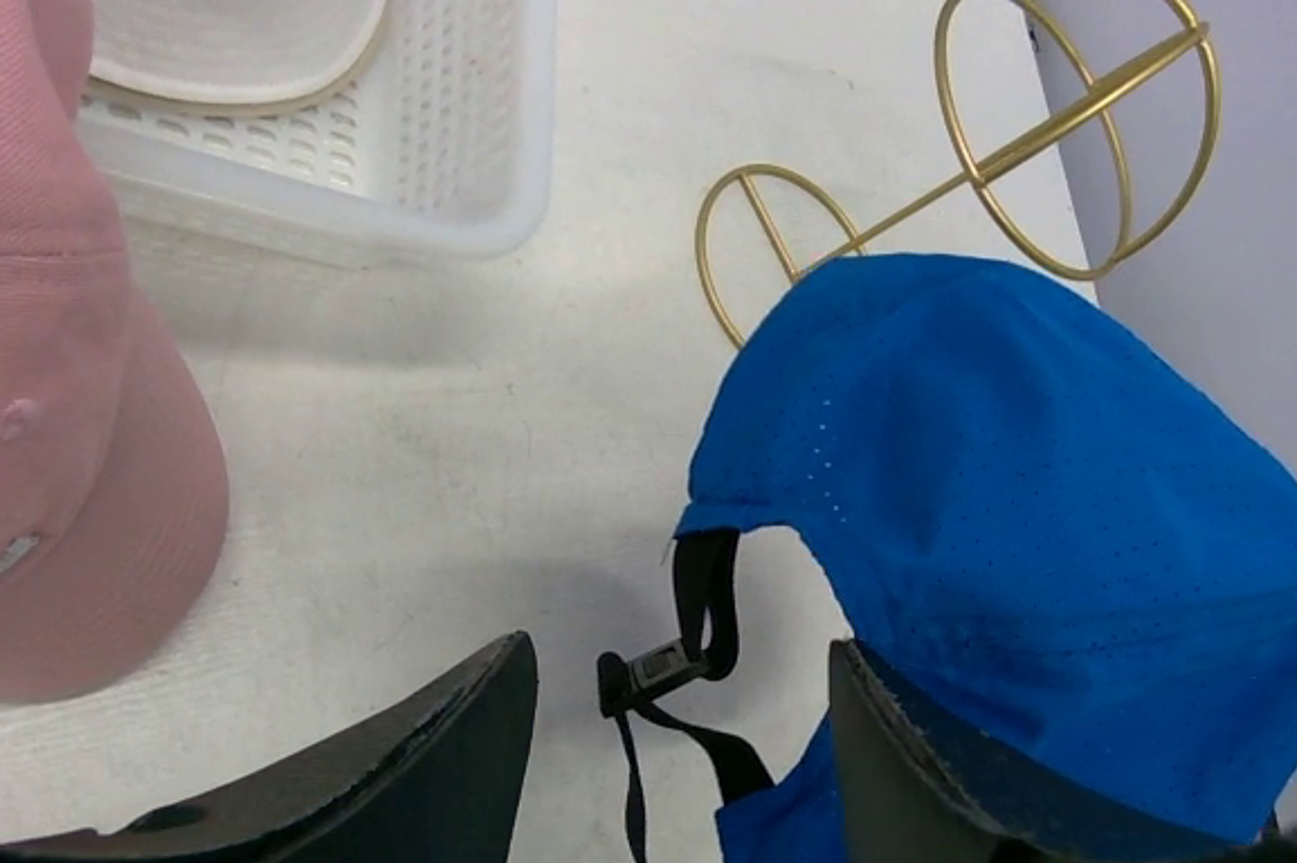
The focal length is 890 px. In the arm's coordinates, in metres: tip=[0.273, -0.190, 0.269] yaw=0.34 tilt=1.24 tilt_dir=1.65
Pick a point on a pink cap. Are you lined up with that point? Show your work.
Pink cap: at (77, 567)
Spot straight below the gripper: (328, 726)
Offset right in the image ≈ -0.089 m
Offset up in the image ≈ 0.034 m
Image right, in the arm's axes = (cos(yaw), sin(yaw)) = (cos(0.34), sin(0.34)) = (0.943, 0.333)
Image up, in the arm's axes = (-sin(yaw), cos(yaw)) = (-0.333, 0.943)
Move = offset right * image right + offset up * image up = -0.089 * (0.943, 0.333) + 0.034 * (-0.333, 0.943) = (-0.095, 0.002) m
Target = tip + move = (0.273, -0.190) + (-0.095, 0.002) = (0.178, -0.188) m
Distance to move = sqrt((-0.095)^2 + 0.002^2) = 0.095 m
Lined up (within 0.02 m)? 0.095 >= 0.02, so no
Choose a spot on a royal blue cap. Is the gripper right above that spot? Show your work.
Royal blue cap: at (1111, 594)
Spot straight below the gripper: (328, 726)
Offset right in the image ≈ 0.049 m
Offset up in the image ≈ 0.008 m
Image right, in the arm's axes = (cos(yaw), sin(yaw)) = (cos(0.34), sin(0.34)) = (0.943, 0.333)
Image up, in the arm's axes = (-sin(yaw), cos(yaw)) = (-0.333, 0.943)
Move = offset right * image right + offset up * image up = 0.049 * (0.943, 0.333) + 0.008 * (-0.333, 0.943) = (0.044, 0.024) m
Target = tip + move = (0.273, -0.190) + (0.044, 0.024) = (0.317, -0.166) m
Distance to move = sqrt(0.044^2 + 0.024^2) = 0.050 m
Lined up (within 0.02 m)? 0.050 >= 0.02, so no
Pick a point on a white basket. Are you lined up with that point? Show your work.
White basket: at (421, 162)
Spot straight below the gripper: (328, 726)
Offset right in the image ≈ 0.000 m
Offset up in the image ≈ 0.233 m
Image right, in the arm's axes = (cos(yaw), sin(yaw)) = (cos(0.34), sin(0.34)) = (0.943, 0.333)
Image up, in the arm's axes = (-sin(yaw), cos(yaw)) = (-0.333, 0.943)
Move = offset right * image right + offset up * image up = 0.000 * (0.943, 0.333) + 0.233 * (-0.333, 0.943) = (-0.078, 0.220) m
Target = tip + move = (0.273, -0.190) + (-0.078, 0.220) = (0.195, 0.030) m
Distance to move = sqrt((-0.078)^2 + 0.220^2) = 0.233 m
Lined up (within 0.02 m)? 0.233 >= 0.02, so no
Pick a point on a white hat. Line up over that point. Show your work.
White hat: at (203, 55)
Spot straight below the gripper: (328, 726)
Offset right in the image ≈ -0.084 m
Offset up in the image ≈ 0.244 m
Image right, in the arm's axes = (cos(yaw), sin(yaw)) = (cos(0.34), sin(0.34)) = (0.943, 0.333)
Image up, in the arm's axes = (-sin(yaw), cos(yaw)) = (-0.333, 0.943)
Move = offset right * image right + offset up * image up = -0.084 * (0.943, 0.333) + 0.244 * (-0.333, 0.943) = (-0.160, 0.202) m
Target = tip + move = (0.273, -0.190) + (-0.160, 0.202) = (0.113, 0.012) m
Distance to move = sqrt((-0.160)^2 + 0.202^2) = 0.258 m
Already lined up (within 0.02 m)? 0.258 >= 0.02, so no
